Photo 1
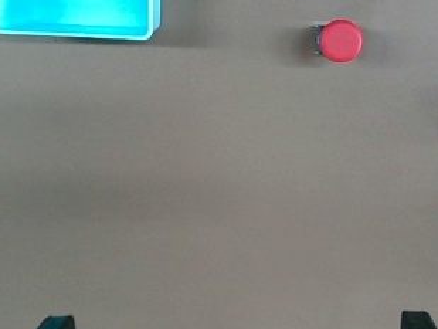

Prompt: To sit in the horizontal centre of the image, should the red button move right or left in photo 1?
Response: left

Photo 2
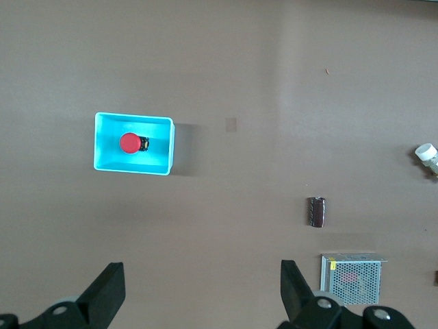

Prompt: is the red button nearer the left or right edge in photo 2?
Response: left

